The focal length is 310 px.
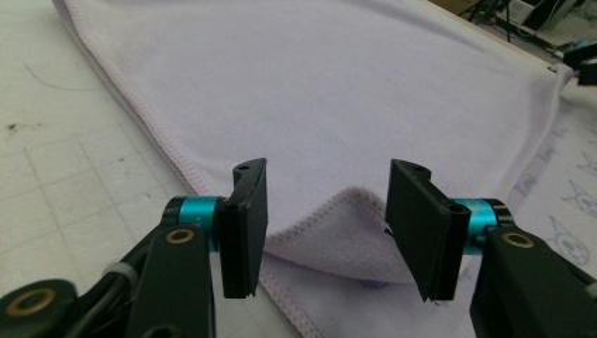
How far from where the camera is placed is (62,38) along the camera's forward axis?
0.20 m

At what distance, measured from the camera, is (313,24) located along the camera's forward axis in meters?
0.29

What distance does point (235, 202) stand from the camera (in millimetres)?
74

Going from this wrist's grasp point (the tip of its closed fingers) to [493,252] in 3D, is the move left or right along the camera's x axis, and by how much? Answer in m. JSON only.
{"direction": "right", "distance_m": 0.032}

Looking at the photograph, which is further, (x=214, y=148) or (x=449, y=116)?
(x=449, y=116)

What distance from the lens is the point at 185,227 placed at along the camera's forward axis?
0.07m

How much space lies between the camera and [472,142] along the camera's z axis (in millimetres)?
220

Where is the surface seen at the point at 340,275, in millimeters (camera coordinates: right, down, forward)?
(16, 41, 118)

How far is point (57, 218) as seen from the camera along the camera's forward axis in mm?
119

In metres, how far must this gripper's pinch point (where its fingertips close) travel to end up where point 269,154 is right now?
0.06

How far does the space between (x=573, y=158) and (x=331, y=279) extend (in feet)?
0.79

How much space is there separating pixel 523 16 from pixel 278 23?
3234mm

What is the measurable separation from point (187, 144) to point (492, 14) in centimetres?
319.7

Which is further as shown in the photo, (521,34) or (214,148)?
(521,34)

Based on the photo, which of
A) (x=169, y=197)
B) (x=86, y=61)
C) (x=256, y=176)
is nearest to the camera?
(x=256, y=176)

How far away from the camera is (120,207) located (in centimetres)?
12.8

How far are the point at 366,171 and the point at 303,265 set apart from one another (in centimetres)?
7.9

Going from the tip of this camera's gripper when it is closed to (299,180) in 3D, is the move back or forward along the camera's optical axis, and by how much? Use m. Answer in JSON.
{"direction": "forward", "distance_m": 0.047}

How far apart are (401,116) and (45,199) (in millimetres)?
211

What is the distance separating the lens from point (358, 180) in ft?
0.56

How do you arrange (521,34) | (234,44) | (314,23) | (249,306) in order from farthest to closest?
(521,34), (314,23), (234,44), (249,306)

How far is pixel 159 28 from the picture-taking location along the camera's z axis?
0.23 meters

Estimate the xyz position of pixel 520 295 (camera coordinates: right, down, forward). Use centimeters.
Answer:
(3.9, 2.2, 5.3)

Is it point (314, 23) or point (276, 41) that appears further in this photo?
point (314, 23)

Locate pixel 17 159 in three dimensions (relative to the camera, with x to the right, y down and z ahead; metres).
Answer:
(-0.123, -0.004, 0.132)

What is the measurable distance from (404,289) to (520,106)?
0.815 feet

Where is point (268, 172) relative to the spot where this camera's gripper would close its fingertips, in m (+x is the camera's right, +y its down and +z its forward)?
(-0.025, -0.006, 0.046)
